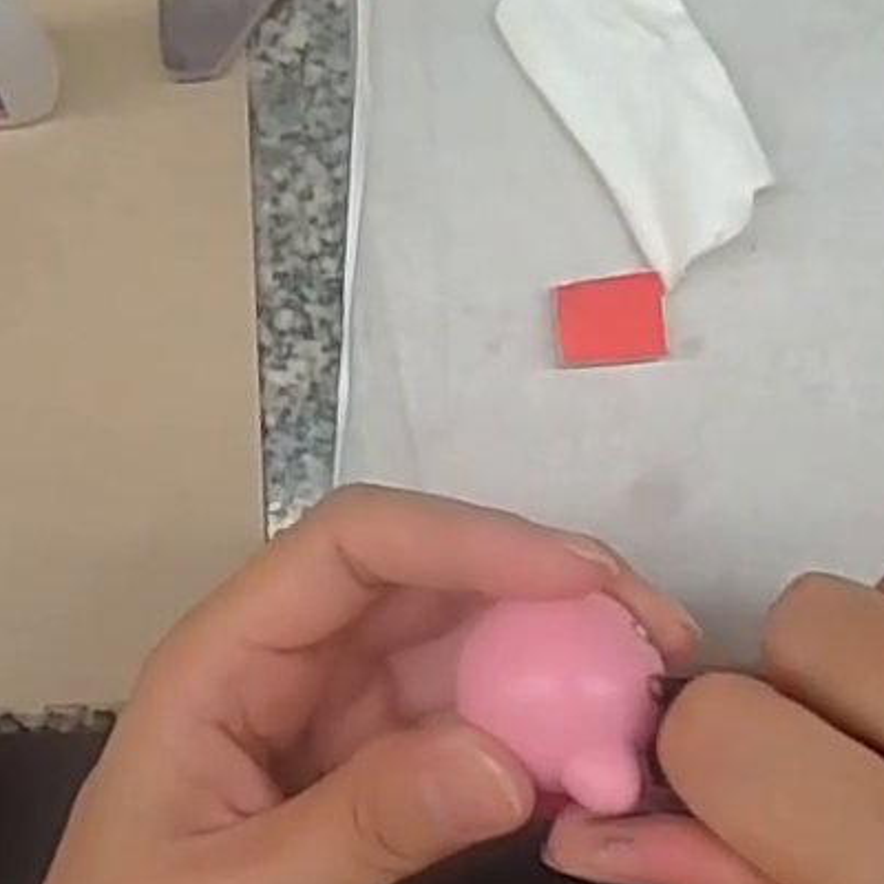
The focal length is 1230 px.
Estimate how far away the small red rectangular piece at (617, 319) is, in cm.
25.9
